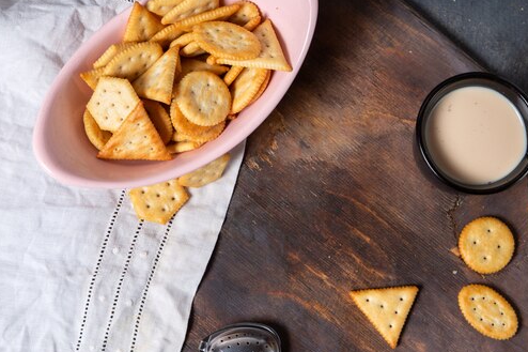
What's the spatial distance between the triangular cracker at [266, 51] and the pink oval plate at [74, 93]?
=> 14.6 centimetres
The spot at [288, 133]: more than 180 centimetres from the lens or not?
=> No
depth of the pink oval plate
=> 72.9 centimetres
What's the z-distance of the pink ceramic bowl rim from the camera?
=> 72.3 centimetres
How far is the triangular cracker at [266, 51] from me, looking through this camera?
=> 72.7 centimetres
Checking: how far is the spot at [21, 299] from my camera right now?
=> 78.1 centimetres
